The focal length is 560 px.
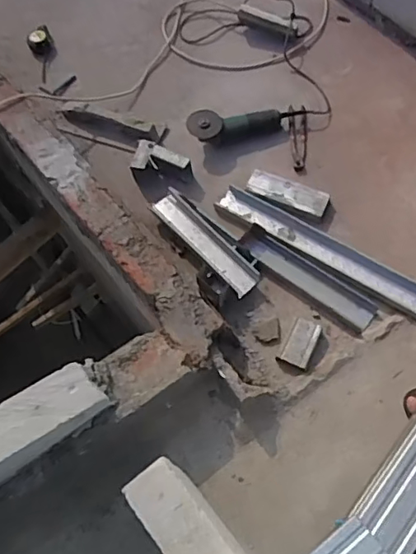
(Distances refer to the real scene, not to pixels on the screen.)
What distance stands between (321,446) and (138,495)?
16.82 inches

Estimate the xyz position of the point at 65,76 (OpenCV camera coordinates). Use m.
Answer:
(-0.413, -0.589, 1.666)

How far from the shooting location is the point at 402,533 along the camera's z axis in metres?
0.678

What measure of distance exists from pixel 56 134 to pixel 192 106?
41.1 cm

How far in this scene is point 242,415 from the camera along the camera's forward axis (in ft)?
3.983

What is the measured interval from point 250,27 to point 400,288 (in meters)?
0.939

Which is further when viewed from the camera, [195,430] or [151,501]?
[195,430]

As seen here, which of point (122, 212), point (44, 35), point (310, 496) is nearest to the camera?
point (310, 496)

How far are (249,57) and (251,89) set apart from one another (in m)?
0.123

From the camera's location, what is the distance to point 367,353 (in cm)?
127.3

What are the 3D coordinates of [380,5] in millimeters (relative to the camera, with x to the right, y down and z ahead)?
(533, -836, 1690)

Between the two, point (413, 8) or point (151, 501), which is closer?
point (151, 501)

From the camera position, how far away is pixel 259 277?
1.341m

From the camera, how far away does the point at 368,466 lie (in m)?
1.181

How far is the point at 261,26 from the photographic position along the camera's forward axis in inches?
66.86

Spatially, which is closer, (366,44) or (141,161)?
(141,161)

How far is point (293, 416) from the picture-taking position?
124.1 cm

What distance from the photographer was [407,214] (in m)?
1.433

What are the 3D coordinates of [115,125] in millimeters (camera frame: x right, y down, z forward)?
(-250, -418, 1557)

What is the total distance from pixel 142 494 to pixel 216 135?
922 mm

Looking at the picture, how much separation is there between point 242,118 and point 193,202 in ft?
0.920

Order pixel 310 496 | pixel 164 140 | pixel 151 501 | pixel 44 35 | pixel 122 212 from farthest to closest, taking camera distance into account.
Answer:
pixel 44 35
pixel 164 140
pixel 122 212
pixel 310 496
pixel 151 501

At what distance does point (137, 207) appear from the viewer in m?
1.472
